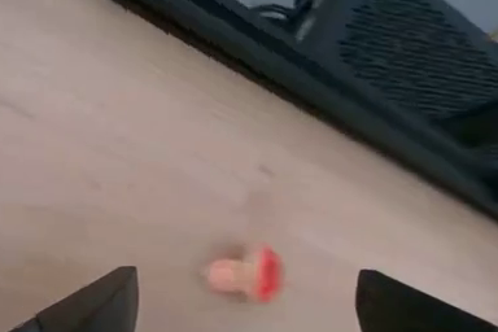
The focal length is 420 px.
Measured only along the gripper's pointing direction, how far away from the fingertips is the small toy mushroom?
About 7.4 cm.
